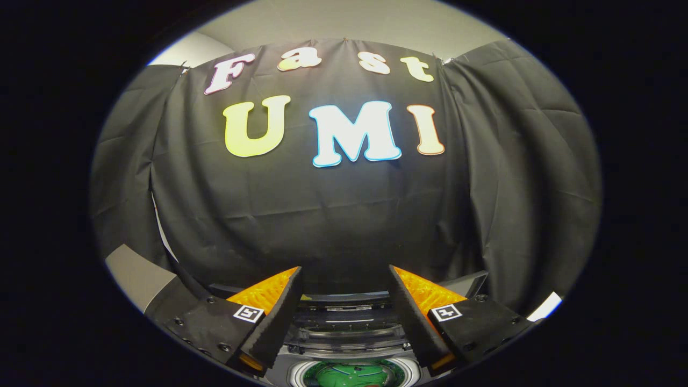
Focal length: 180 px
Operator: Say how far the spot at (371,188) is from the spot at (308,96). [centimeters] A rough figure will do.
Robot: 54 centimeters
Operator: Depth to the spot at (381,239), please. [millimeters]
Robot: 724 millimeters
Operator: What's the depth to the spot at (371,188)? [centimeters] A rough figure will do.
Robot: 69 centimeters
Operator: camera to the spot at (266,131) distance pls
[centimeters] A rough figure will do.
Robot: 62 centimeters
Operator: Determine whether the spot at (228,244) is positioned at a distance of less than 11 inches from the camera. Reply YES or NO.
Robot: NO
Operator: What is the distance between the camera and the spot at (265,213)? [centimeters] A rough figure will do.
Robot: 66 centimeters
